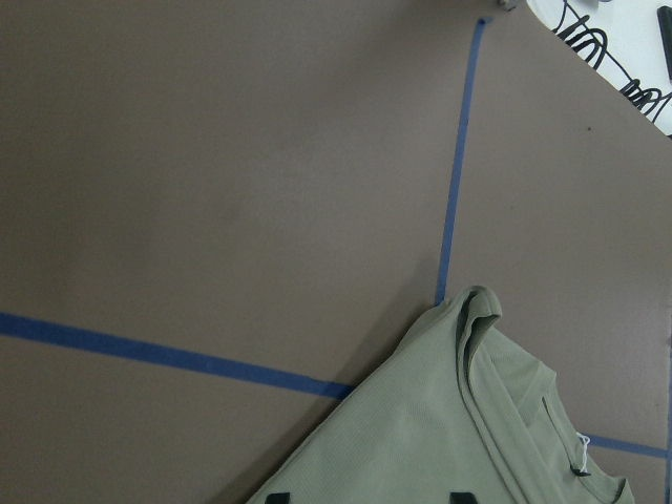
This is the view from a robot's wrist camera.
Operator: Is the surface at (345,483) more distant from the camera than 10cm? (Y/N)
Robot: Y
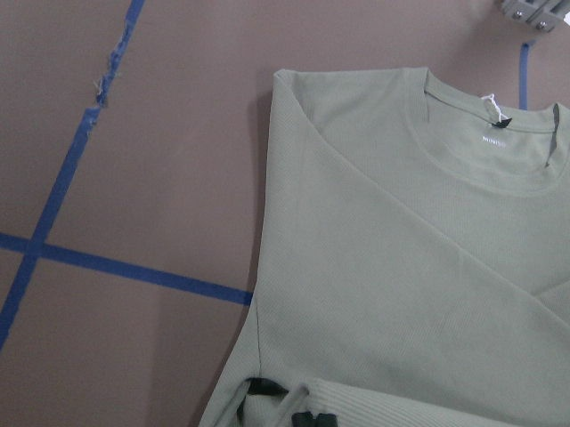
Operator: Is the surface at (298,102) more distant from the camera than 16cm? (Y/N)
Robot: Y
